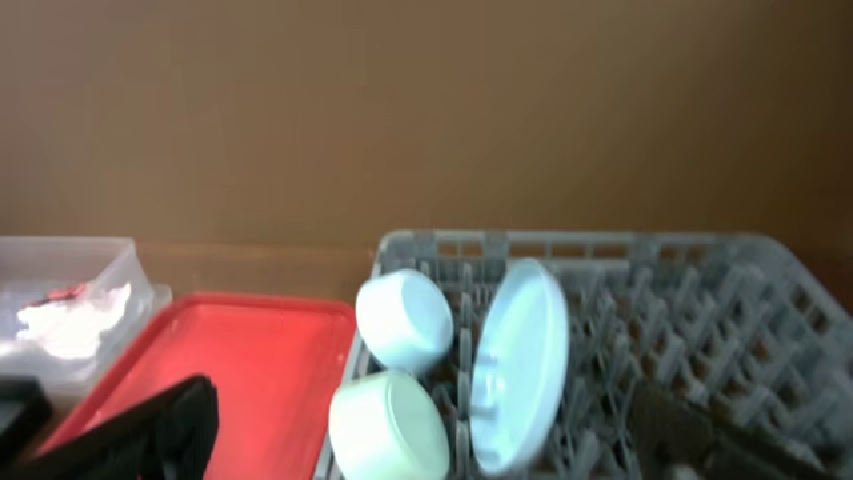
Question: how far left or right do the fingers have to go to be in line with the bowls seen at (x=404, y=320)
Roughly is fine. Spell it out.
Answer: left two centimetres

Question: How far should I advance the hand so its fingertips are level with the bowls? Roughly is fine. Spell it out.
Answer: twenty-nine centimetres

